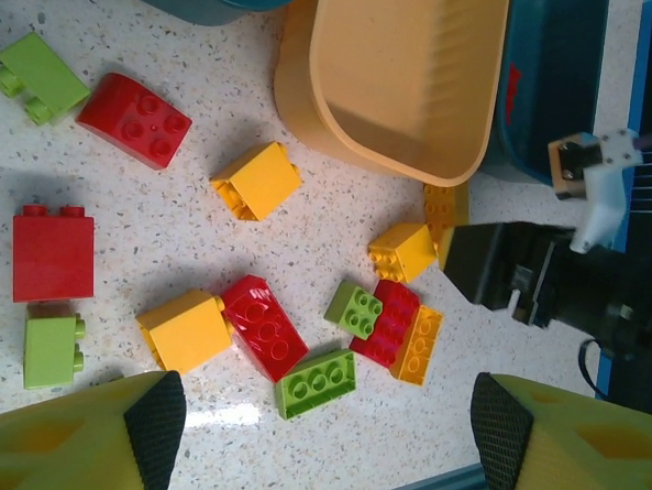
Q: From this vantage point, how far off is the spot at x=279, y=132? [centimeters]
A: around 28.9 centimeters
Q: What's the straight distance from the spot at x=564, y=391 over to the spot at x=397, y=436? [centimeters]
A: around 33.2 centimeters
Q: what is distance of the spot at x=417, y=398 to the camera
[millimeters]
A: around 392 millimeters
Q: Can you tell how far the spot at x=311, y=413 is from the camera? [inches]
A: around 12.7 inches
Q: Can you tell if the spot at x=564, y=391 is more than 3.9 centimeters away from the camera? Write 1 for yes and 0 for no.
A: 1
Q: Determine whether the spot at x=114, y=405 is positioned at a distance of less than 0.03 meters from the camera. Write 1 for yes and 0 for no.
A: 0
